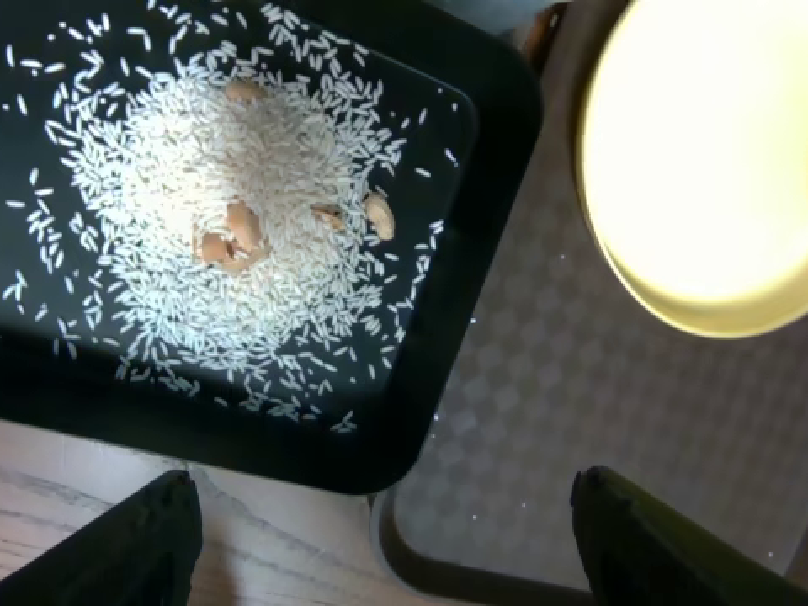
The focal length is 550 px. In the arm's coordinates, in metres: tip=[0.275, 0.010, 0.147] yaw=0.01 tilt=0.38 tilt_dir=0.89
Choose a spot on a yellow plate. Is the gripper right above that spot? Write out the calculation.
Yellow plate: pixel (746, 103)
Where the gripper would land: (293, 324)
Gap right in the image: about 0.227 m
Gap up in the image: about 0.106 m
Image right, in the arm's axes = (cos(yaw), sin(yaw)) = (cos(0.01), sin(0.01)) = (1.000, 0.010)
Image up, in the arm's axes = (-sin(yaw), cos(yaw)) = (-0.010, 1.000)
Move = gap right * image right + gap up * image up = 0.227 * (1.000, 0.010) + 0.106 * (-0.010, 1.000) = (0.226, 0.108) m
Goal = tip + move = (0.275, 0.010) + (0.226, 0.108) = (0.501, 0.118) m
Distance to move = sqrt(0.226^2 + 0.108^2) = 0.250 m
Lined up (within 0.02 m)? 0.250 >= 0.02, so no
